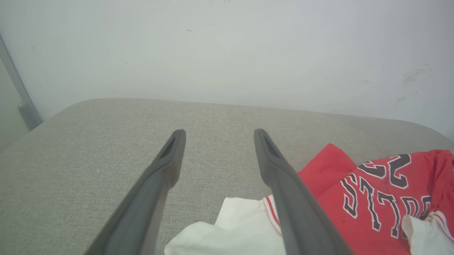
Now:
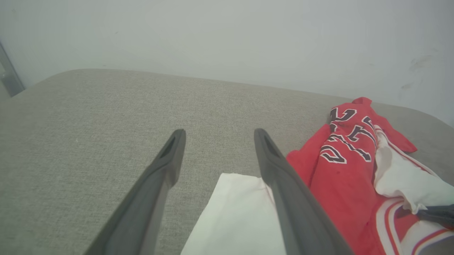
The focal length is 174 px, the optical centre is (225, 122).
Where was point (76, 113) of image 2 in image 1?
[95, 144]
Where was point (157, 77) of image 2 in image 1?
[165, 104]
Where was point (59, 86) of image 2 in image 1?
[77, 117]
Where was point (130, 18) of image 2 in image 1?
[139, 51]
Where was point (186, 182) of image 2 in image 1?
[196, 206]
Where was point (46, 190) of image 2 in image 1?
[75, 217]
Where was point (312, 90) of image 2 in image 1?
[310, 108]
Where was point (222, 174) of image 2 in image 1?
[226, 198]
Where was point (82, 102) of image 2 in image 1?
[99, 133]
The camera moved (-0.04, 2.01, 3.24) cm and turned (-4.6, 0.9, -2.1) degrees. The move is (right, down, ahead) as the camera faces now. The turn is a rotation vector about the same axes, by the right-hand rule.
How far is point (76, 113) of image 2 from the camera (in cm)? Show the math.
In image 1: (95, 144)
Lens distortion: too large to triangulate
Estimated depth ≈ 26.3 cm
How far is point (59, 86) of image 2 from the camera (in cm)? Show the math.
In image 1: (77, 117)
Lens distortion: too large to triangulate
Estimated depth ≈ 33.2 cm
